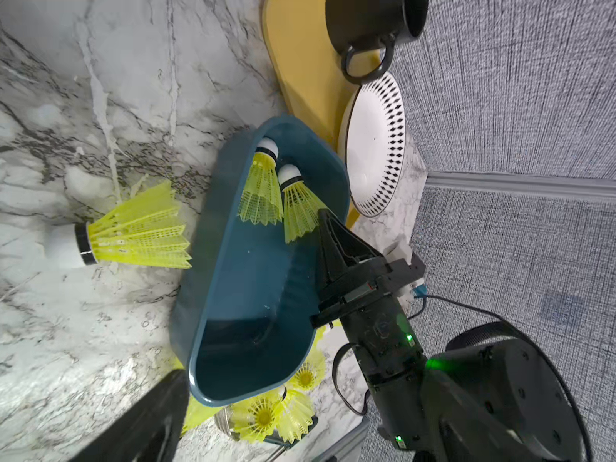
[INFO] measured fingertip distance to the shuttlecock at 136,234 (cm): 13.8
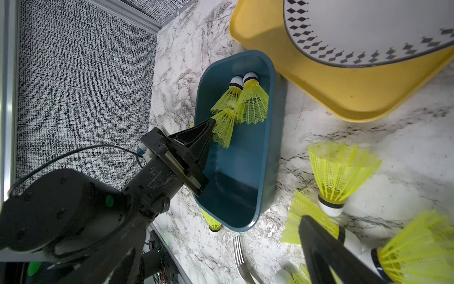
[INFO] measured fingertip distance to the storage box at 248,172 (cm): 20.7
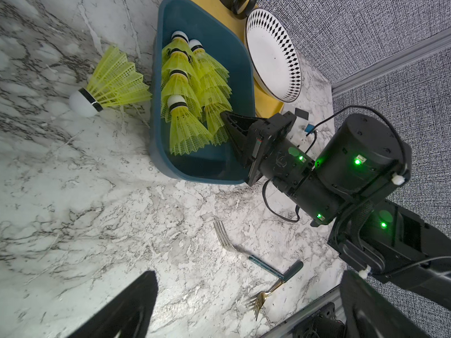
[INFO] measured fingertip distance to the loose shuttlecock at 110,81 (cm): 23.8
